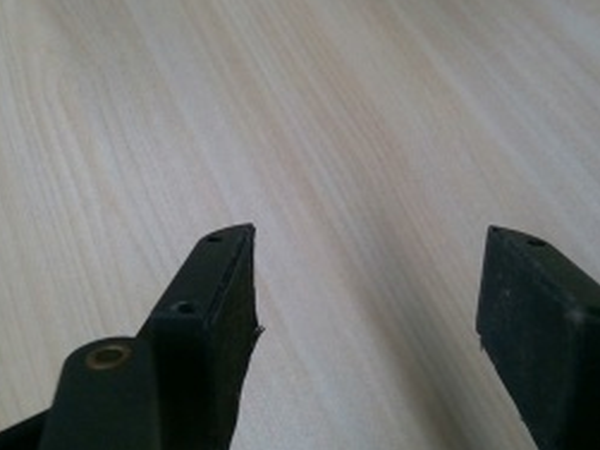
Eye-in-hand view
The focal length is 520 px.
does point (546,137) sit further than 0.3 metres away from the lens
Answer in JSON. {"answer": false}
